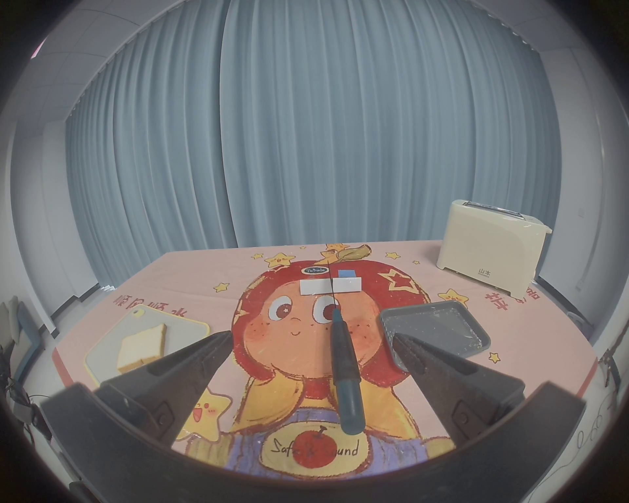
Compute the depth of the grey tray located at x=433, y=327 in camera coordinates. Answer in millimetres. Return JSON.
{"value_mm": 210}
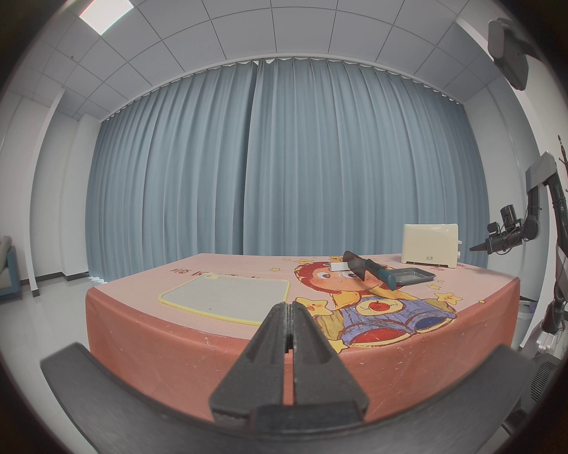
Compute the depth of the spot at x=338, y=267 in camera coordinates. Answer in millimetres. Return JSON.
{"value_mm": 489}
